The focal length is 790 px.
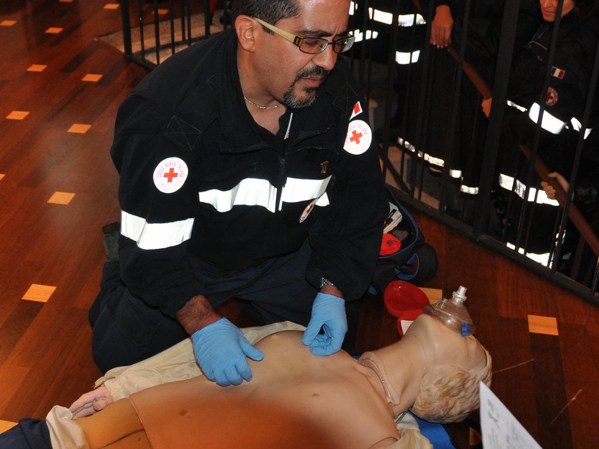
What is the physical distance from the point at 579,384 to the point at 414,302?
22.5 inches

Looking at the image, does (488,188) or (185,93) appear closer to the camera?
(185,93)

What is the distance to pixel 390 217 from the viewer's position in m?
2.84

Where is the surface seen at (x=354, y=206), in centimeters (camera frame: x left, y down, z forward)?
(-16, -5, 231)

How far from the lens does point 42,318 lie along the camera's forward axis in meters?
2.66

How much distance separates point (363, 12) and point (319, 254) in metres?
1.19

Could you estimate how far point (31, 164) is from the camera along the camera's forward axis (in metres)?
3.56

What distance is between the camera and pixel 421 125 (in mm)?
3649

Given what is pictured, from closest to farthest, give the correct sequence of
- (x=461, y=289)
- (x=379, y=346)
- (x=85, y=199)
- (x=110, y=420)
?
(x=110, y=420) → (x=461, y=289) → (x=379, y=346) → (x=85, y=199)

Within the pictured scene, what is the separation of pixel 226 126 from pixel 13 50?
330 centimetres

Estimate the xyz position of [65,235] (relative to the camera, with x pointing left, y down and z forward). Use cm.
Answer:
(94, 4, 309)

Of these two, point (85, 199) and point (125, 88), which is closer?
point (85, 199)

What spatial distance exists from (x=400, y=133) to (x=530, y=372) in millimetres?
1844

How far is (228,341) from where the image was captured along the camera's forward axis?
76.9 inches

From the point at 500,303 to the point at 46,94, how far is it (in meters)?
2.70

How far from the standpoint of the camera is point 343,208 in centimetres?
233

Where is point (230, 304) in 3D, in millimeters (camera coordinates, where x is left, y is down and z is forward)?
(244, 284, 2778)

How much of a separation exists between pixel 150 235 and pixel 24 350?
2.63 ft

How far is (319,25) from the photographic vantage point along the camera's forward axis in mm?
1828

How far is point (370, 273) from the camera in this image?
231 centimetres

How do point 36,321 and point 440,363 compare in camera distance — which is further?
point 36,321

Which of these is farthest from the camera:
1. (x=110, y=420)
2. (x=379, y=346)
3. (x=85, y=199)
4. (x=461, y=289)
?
(x=85, y=199)

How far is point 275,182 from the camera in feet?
6.95
